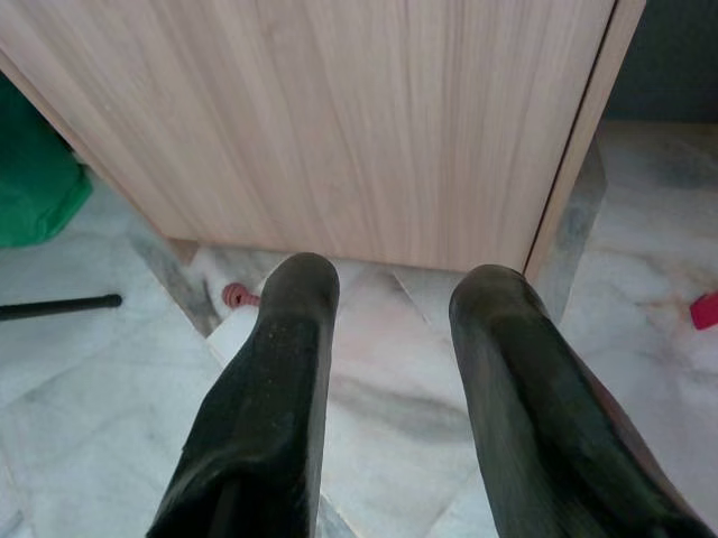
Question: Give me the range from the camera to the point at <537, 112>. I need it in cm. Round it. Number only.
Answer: 37

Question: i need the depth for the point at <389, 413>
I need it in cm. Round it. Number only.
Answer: 63

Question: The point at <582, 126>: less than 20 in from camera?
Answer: Yes

